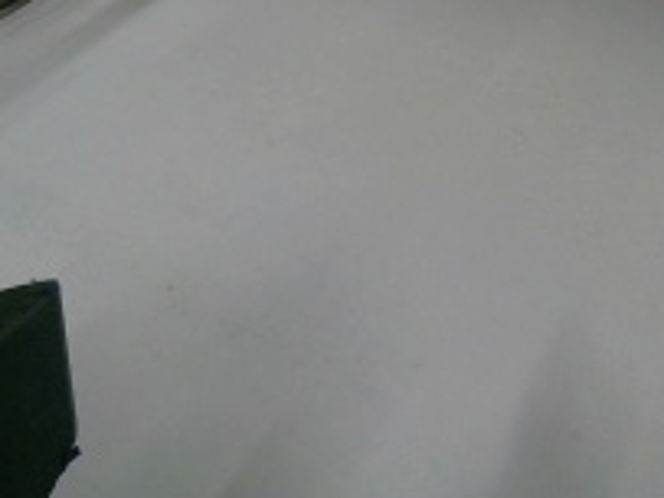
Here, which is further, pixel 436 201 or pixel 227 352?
pixel 436 201

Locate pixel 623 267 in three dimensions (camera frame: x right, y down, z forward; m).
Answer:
(0.071, 0.004, 0.170)

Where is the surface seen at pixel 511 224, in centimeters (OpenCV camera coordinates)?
(4.5, -0.6, 17.6)

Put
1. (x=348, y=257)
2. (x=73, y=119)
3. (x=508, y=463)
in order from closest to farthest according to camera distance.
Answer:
1. (x=508, y=463)
2. (x=348, y=257)
3. (x=73, y=119)

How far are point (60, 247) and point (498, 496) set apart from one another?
0.107 metres

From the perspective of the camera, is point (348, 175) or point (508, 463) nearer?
point (508, 463)

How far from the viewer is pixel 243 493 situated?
0.128 metres

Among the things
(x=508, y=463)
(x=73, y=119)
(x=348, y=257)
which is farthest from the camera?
(x=73, y=119)

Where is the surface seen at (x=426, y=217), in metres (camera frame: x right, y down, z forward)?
(0.023, -0.008, 0.175)

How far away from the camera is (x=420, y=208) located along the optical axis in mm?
177

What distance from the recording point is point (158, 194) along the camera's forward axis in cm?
17.2

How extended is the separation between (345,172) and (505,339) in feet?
0.196

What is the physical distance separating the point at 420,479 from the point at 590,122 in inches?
4.79

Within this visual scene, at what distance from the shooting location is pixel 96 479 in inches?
5.03

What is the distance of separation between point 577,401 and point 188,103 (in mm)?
125

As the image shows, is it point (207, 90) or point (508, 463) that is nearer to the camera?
point (508, 463)

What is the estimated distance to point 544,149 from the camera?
0.195 metres

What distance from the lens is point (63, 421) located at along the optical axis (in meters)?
0.089

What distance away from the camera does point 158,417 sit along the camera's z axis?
0.136 meters

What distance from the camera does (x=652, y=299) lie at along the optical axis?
0.164m

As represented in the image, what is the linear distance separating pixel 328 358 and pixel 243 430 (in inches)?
0.91

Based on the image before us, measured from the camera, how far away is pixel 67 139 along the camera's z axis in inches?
7.17

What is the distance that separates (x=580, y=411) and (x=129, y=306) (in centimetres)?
9.7
